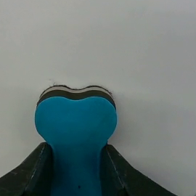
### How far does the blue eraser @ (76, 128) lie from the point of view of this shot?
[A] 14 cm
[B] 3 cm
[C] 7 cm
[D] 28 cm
[A]

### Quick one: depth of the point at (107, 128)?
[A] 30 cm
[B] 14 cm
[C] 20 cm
[B]

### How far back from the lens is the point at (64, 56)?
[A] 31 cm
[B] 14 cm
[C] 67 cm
[B]

